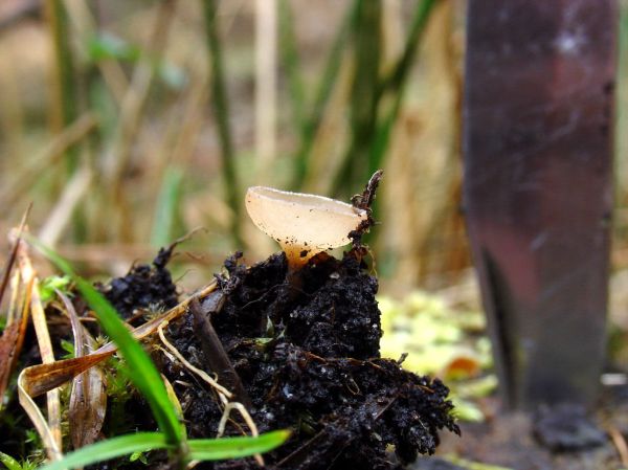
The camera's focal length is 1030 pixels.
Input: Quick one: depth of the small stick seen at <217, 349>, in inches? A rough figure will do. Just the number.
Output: 4
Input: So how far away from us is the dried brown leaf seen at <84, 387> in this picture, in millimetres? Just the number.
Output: 116
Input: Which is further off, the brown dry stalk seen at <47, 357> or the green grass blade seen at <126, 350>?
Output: brown dry stalk
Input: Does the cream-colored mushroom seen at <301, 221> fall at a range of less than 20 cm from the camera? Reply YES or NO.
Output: YES
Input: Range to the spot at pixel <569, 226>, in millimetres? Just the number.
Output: 175
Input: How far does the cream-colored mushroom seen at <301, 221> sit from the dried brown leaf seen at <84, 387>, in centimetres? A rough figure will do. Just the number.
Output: 3
